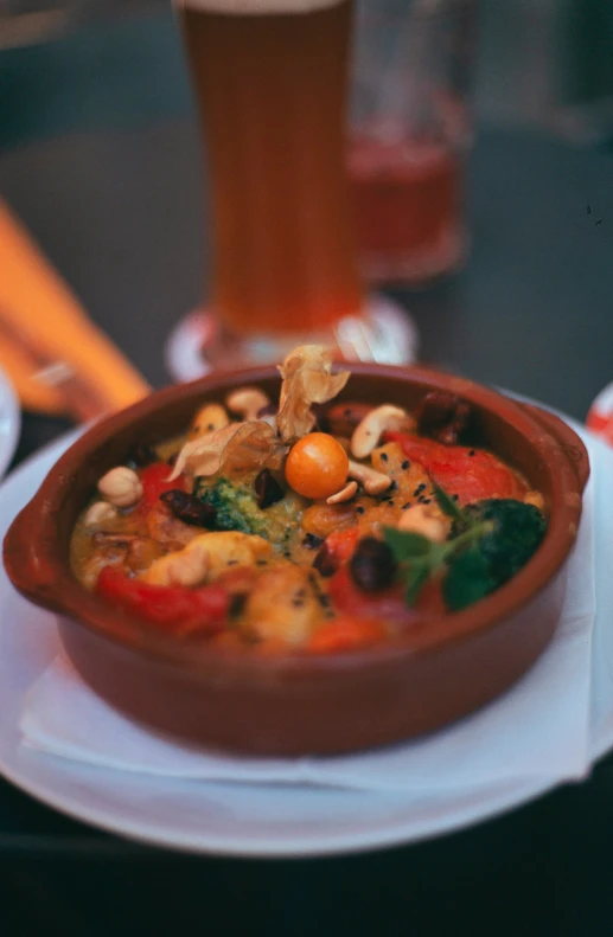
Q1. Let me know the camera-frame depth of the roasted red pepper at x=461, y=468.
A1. Roughly 18.5 inches

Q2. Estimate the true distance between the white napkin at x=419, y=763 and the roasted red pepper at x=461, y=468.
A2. Roughly 4.1 inches

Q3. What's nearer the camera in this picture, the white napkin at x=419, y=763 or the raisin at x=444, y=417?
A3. The white napkin

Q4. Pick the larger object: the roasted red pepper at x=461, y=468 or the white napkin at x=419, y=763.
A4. The white napkin

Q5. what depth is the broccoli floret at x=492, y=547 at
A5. Roughly 16.6 inches

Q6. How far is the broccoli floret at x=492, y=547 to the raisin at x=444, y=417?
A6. Roughly 3.1 inches

